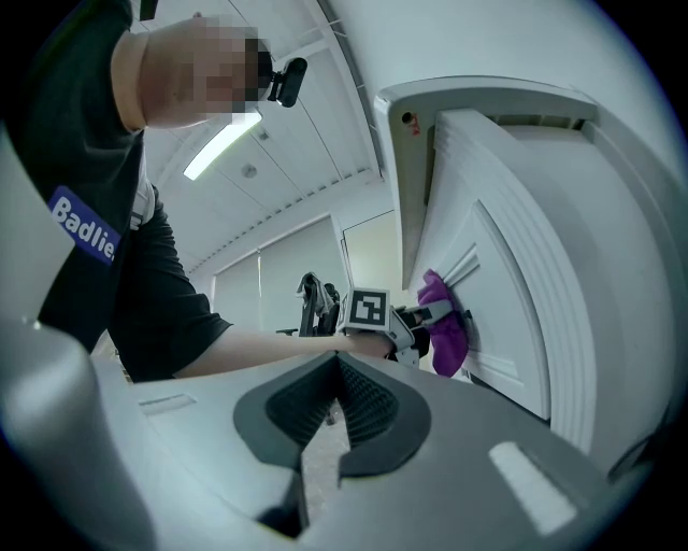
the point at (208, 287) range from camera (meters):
3.53
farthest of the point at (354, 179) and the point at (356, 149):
point at (354, 179)
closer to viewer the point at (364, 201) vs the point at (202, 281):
point at (364, 201)
